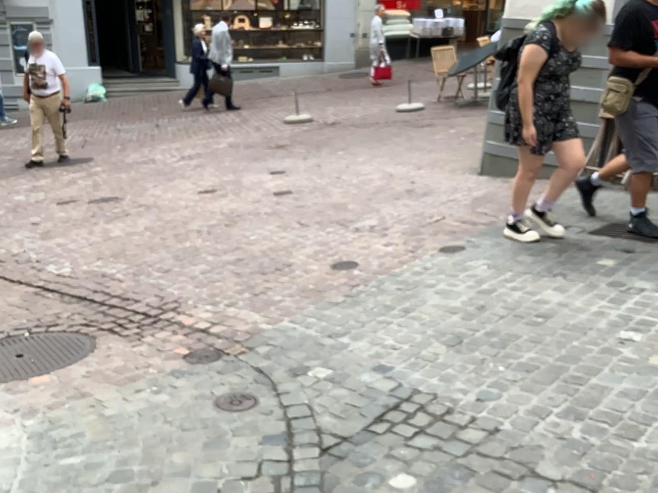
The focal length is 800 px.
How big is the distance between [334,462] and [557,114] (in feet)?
9.25

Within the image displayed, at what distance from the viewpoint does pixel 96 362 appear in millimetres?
3863

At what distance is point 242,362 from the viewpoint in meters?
3.71

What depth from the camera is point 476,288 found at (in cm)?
430

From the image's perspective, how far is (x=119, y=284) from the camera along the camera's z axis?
4.96 m

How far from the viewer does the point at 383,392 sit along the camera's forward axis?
3.22 m

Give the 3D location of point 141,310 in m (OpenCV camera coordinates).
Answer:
(-1.07, 0.37, 4.56)

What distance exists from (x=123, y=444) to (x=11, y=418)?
1.98ft

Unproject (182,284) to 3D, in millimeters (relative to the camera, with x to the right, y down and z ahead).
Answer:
(-898, 234, 4898)

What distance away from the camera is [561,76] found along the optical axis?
4584 mm

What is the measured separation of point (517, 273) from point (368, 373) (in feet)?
4.65

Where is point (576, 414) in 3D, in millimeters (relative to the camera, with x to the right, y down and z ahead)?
(887, 603, 2863)

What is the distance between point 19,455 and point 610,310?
2642mm

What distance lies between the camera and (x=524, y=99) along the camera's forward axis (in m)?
4.70

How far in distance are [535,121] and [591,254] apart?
0.85m

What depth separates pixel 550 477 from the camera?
2.50 meters

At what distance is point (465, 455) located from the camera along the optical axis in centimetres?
268
